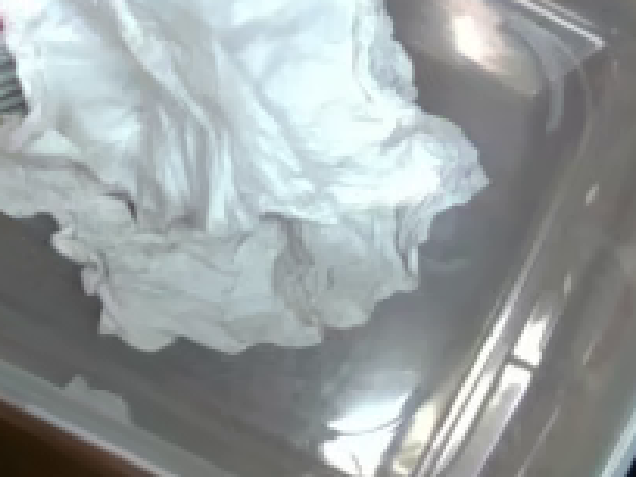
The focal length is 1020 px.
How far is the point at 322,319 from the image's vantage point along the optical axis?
0.303 m

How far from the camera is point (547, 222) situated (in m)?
0.330

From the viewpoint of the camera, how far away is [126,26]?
28.2cm

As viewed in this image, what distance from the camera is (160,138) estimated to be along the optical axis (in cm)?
28.7

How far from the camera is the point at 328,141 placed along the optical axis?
0.300 meters

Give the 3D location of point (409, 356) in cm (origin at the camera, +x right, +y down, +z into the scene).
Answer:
(2.8, 3.7, 32.1)

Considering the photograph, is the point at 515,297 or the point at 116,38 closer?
the point at 116,38

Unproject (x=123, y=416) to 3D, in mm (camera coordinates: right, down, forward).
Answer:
(-60, 55, 307)

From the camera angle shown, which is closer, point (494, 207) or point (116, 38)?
point (116, 38)

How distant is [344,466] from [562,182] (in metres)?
0.114

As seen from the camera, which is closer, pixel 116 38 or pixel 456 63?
pixel 116 38

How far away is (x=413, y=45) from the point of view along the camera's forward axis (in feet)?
1.088

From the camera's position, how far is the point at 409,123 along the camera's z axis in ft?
1.007

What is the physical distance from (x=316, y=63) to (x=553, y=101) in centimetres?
8.2

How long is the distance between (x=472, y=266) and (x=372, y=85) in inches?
2.62

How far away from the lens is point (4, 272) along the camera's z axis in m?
0.308

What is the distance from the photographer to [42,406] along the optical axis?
0.799 ft

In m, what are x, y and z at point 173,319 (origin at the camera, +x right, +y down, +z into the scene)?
(-0.044, 0.024, 0.300)

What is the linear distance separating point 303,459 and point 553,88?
143 millimetres

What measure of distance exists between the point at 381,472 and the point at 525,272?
77 millimetres

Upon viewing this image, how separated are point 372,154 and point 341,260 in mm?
33
